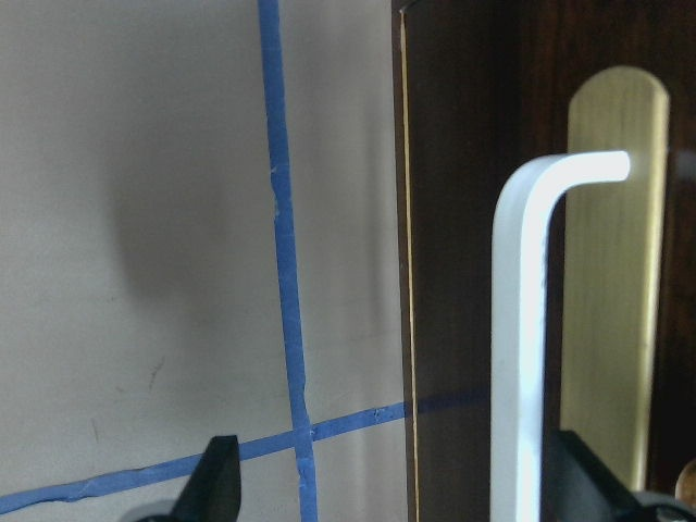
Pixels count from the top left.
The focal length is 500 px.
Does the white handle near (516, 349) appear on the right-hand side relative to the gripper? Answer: Yes
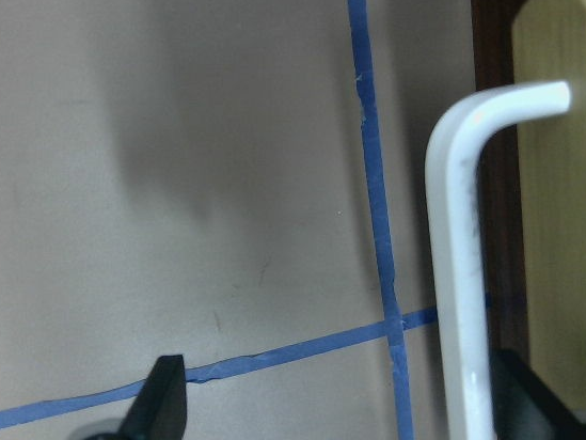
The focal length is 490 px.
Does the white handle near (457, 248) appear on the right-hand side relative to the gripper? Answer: Yes
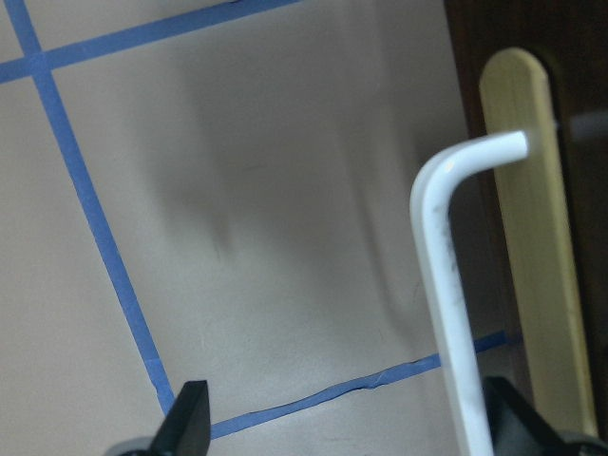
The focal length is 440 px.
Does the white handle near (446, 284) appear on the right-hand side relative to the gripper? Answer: Yes
